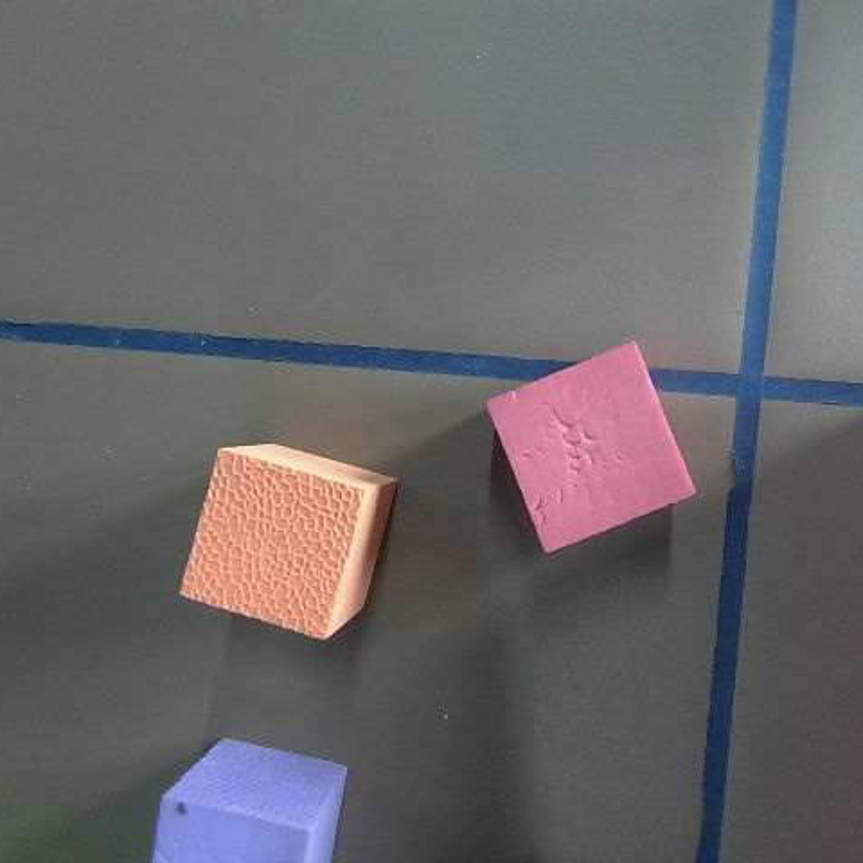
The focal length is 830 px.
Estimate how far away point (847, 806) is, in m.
0.354
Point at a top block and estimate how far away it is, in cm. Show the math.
Position in the image: (587, 435)
Opposite edges: (561, 371), (621, 523)
Size in the image = sqrt((621 - 561)^2 + (523 - 371)^2) = 163 px
Actual size: about 6.0 cm
Distance from the camera = focal length * actual size / size in the image = 830 * 6.0 / 163 = 30.6 cm
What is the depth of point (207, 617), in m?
0.382
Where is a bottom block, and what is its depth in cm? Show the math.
Position in the image: (250, 804)
Opposite edges: (162, 800), (340, 800)
Size in the image = 340 - 162 = 178 px
Actual size: about 7.3 cm
Distance from the camera = focal length * actual size / size in the image = 830 * 7.3 / 178 = 34.0 cm
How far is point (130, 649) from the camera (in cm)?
38.5
